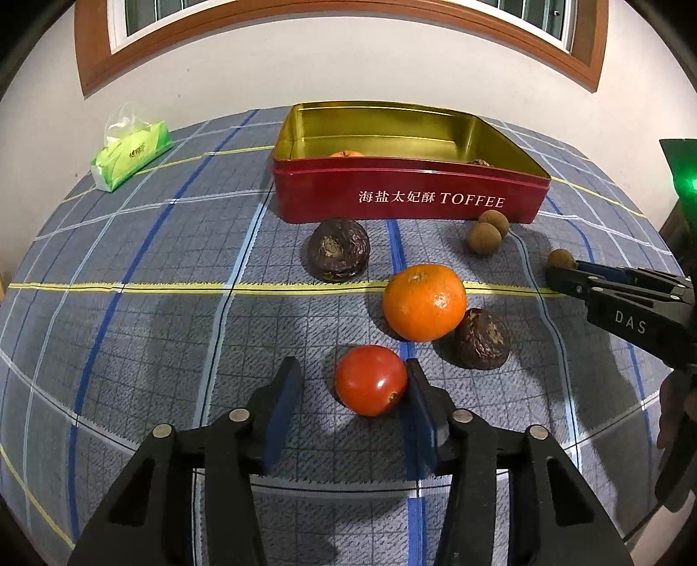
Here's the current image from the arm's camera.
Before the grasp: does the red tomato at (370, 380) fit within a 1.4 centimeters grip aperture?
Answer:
no
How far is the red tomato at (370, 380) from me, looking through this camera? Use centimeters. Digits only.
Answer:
10.1
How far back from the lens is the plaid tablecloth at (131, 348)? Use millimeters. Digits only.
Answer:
129
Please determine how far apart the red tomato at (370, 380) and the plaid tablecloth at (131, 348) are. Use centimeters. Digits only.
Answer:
15.3
